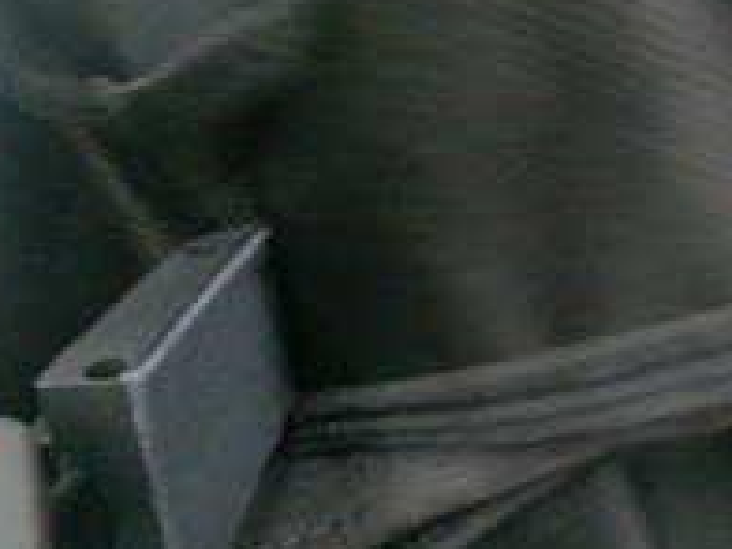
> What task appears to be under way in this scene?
Apparently handling dark cloth with a gripper.
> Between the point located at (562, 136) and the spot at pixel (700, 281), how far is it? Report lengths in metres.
0.022 m
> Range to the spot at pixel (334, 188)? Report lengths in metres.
0.102 m
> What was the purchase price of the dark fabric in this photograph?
The photograph cannot show that.
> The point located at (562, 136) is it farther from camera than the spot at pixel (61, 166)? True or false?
false
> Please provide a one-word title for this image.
Fabric
